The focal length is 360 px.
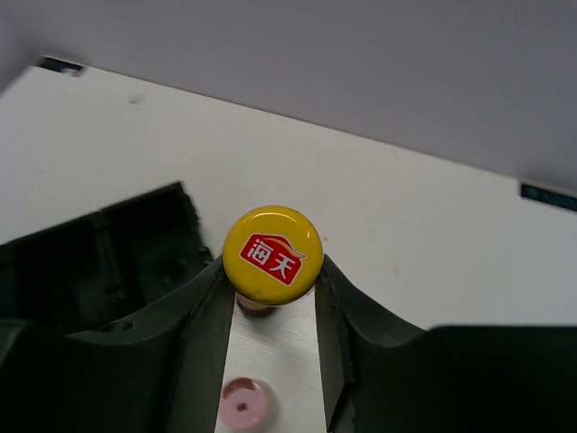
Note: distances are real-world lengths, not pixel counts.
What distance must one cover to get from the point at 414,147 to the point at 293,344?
39.4 centimetres

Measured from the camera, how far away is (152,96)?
718 millimetres

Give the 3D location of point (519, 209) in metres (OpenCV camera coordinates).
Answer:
(0.370, -0.012, 0.572)

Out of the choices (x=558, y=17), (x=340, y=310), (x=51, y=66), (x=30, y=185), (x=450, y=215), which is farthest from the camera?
(x=51, y=66)

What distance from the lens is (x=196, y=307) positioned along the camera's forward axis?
88 millimetres

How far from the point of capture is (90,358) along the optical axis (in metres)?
0.04

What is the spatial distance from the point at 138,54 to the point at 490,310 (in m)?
0.75

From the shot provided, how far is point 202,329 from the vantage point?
8.8 centimetres

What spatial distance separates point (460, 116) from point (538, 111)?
101mm

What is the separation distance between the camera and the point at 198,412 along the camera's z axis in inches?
3.36

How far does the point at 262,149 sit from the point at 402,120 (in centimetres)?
24.3

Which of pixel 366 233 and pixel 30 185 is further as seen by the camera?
pixel 30 185

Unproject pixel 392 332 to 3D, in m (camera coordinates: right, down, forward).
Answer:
(0.021, 0.023, 0.070)

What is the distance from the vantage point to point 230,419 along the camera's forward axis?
0.34 meters

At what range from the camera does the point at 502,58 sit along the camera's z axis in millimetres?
460

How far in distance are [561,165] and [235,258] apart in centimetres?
62.9

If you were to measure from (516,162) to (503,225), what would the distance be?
110mm

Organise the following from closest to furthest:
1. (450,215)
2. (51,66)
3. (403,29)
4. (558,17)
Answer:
(558,17)
(403,29)
(450,215)
(51,66)

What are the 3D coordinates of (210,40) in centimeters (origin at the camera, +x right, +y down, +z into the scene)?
(-13.1, -29.4, 60.3)

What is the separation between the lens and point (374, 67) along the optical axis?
0.54 m

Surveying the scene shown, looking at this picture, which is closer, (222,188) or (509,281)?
(509,281)

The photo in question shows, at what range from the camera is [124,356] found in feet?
0.16

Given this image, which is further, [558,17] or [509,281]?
[509,281]
